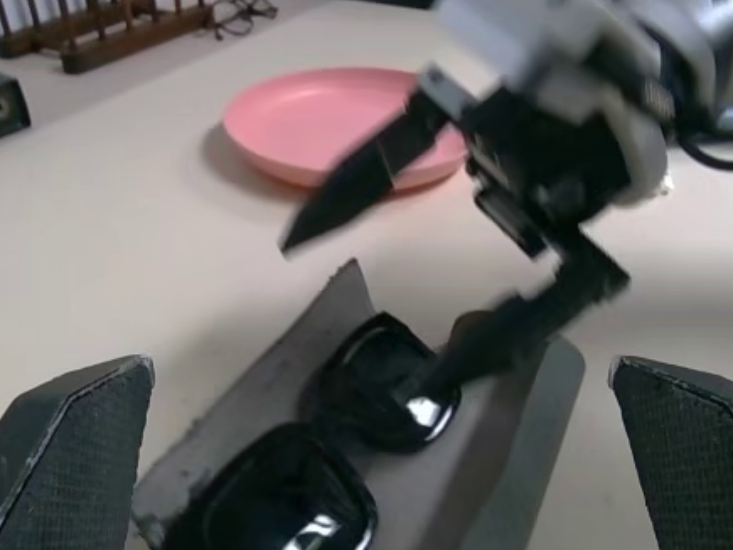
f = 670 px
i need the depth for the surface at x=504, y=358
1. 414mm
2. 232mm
2
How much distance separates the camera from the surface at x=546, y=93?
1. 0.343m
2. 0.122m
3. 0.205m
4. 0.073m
3
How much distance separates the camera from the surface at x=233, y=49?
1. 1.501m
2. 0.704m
2
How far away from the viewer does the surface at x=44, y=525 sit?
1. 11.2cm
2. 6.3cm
2
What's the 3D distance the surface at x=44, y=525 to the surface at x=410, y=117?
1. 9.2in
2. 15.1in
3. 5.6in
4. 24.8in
1
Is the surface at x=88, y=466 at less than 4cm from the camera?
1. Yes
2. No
2
